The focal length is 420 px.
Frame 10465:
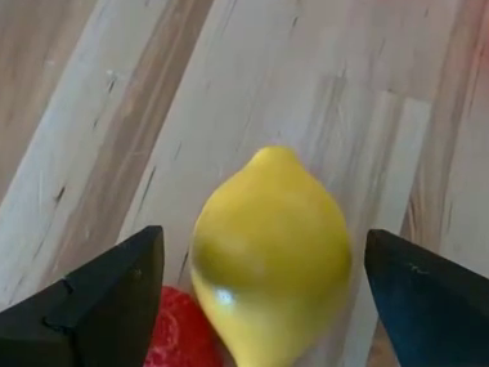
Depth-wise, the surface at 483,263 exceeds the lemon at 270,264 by 38 mm.
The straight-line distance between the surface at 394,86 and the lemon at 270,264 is 88 mm.
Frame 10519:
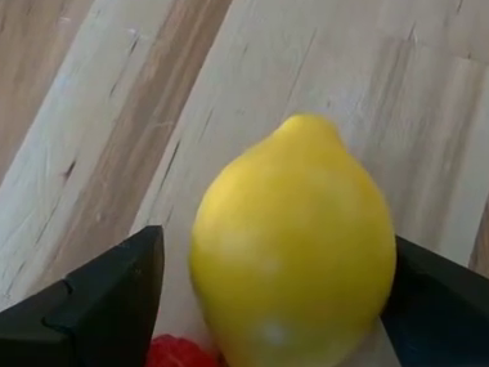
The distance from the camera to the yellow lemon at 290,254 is 76 mm.
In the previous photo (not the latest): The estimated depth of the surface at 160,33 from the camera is 155 mm.
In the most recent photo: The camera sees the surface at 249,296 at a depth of 78 mm.
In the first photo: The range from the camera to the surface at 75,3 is 159 mm.
